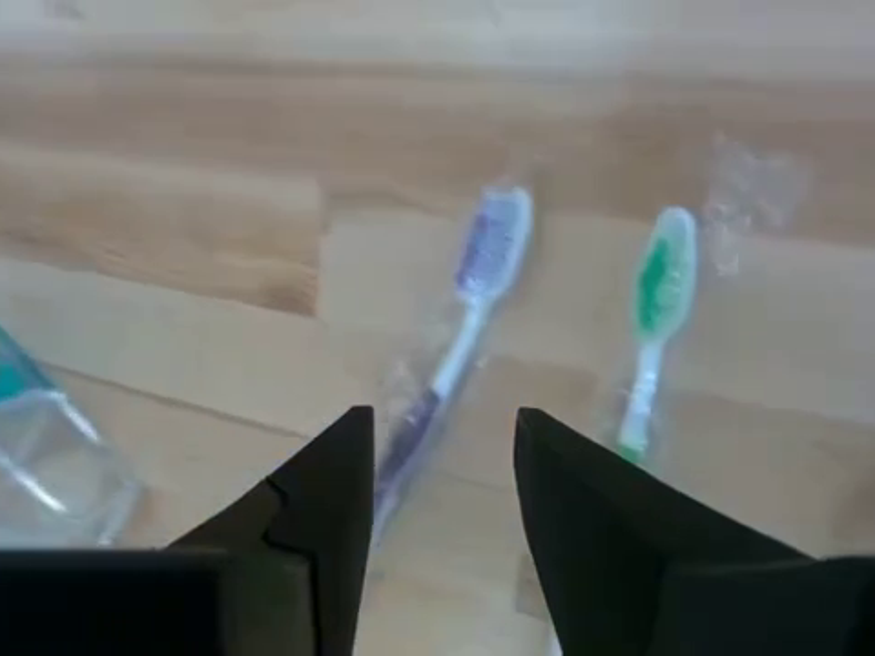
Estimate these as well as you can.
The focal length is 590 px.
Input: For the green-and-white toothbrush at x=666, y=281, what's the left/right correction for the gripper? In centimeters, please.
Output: right by 6.4 centimeters
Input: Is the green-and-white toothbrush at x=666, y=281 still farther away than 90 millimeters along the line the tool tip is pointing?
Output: no
